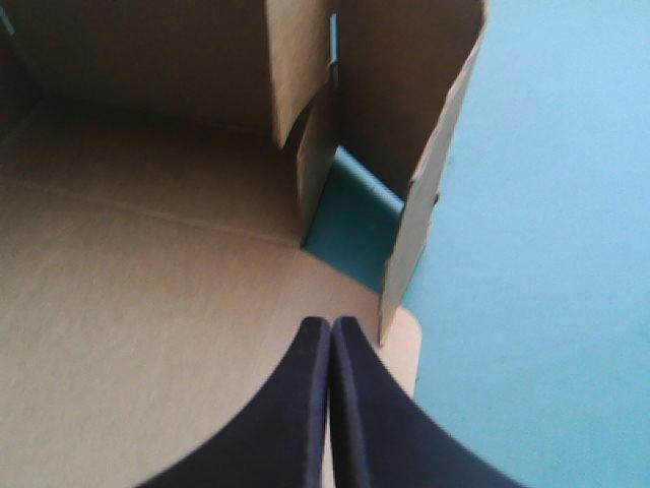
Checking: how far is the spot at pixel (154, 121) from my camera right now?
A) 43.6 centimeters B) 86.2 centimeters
A
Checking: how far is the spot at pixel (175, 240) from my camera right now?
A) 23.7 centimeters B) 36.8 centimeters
B
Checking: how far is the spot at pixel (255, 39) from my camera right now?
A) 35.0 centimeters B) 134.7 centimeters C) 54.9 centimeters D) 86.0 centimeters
A
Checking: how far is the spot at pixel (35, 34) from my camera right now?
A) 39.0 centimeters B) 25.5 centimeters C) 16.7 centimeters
A
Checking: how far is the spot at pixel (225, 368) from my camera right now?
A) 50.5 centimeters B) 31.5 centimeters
B
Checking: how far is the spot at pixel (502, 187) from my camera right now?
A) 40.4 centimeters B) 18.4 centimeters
A
